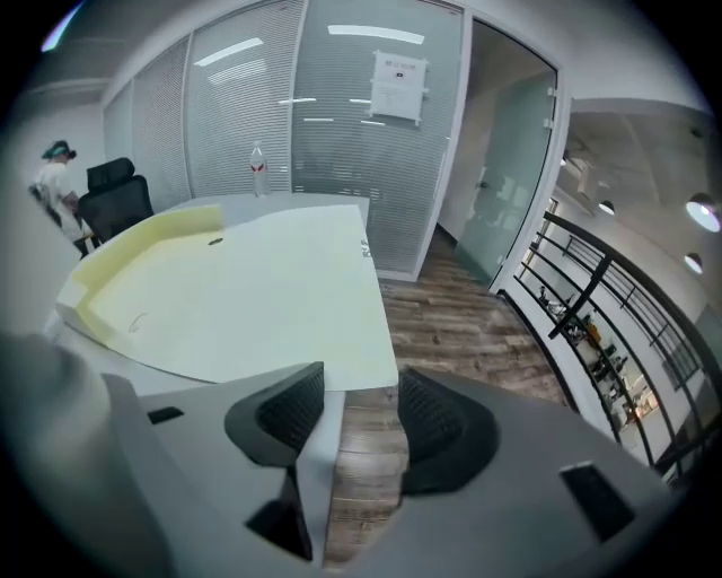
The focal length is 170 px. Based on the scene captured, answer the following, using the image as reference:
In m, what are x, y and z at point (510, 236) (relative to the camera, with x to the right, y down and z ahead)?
(1.392, -0.463, 1.286)

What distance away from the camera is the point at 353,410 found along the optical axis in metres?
0.74

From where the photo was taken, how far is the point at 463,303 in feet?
4.60

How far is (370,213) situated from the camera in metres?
1.23

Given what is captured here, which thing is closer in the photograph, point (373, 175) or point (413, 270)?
point (373, 175)

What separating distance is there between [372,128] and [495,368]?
179.3 cm

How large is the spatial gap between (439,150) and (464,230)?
1368 millimetres

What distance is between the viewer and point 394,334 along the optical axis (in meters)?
1.10

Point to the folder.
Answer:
(237,295)

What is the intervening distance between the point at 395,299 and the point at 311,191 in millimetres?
1049

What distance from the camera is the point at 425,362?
954 mm

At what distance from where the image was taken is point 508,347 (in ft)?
3.47

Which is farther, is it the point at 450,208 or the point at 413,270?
the point at 450,208

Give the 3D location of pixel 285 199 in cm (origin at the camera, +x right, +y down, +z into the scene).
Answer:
(-29.8, -33.3, 58.6)

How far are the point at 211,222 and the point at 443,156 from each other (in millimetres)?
1331

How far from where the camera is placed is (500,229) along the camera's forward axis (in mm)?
1411

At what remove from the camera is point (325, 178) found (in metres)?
1.08

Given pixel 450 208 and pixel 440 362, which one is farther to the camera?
pixel 450 208
